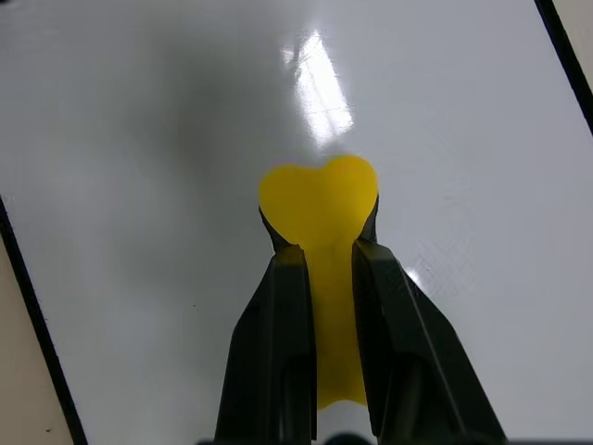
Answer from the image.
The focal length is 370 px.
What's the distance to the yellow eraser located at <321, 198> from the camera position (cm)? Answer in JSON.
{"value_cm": 10.1}

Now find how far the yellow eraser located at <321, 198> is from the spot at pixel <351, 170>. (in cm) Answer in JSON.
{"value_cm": 1.2}

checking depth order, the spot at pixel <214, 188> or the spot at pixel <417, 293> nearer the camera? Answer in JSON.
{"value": "spot at pixel <417, 293>"}

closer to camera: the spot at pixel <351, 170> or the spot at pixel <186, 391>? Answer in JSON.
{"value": "spot at pixel <351, 170>"}

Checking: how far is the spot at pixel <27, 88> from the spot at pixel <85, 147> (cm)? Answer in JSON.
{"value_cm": 2.8}

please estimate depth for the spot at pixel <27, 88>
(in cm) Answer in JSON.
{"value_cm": 12.3}

